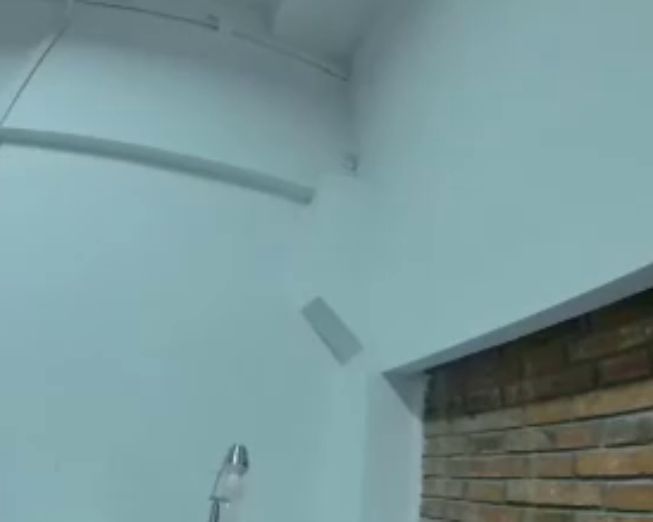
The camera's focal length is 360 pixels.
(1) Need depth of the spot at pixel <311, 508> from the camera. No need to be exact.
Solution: 0.92 m
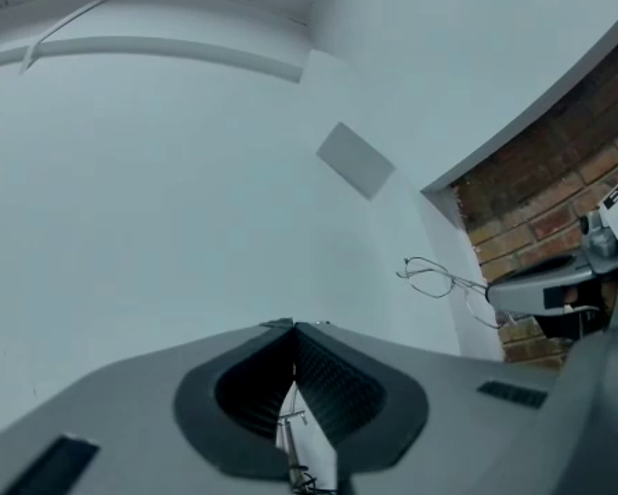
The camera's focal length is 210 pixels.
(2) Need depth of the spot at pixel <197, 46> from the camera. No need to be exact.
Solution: 0.53 m
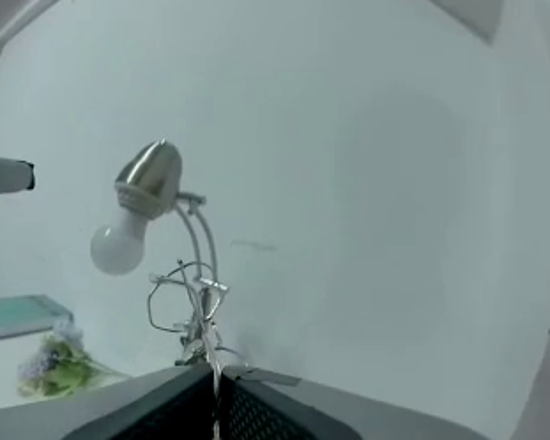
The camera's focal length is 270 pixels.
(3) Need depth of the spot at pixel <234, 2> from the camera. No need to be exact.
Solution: 0.53 m
